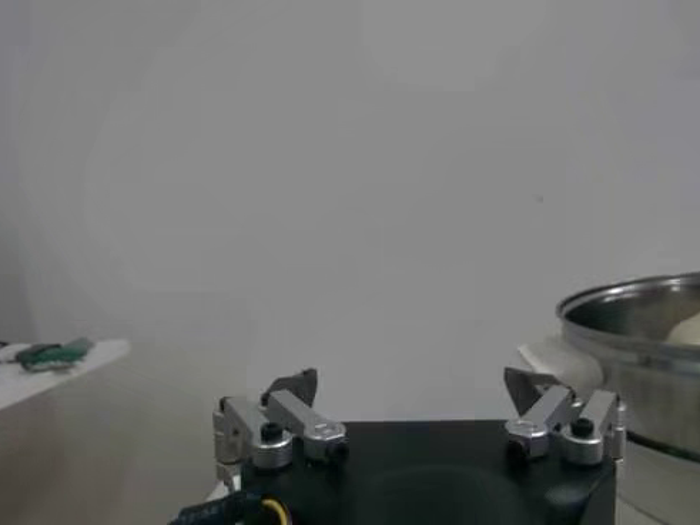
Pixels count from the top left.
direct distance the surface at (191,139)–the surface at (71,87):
8.0 inches
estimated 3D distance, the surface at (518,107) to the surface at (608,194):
6.8 inches
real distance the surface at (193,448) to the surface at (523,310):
22.0 inches
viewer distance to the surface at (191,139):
28.1 inches
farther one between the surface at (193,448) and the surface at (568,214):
the surface at (193,448)
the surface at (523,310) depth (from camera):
25.8 inches
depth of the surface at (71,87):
29.1 inches
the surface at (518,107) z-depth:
24.8 inches
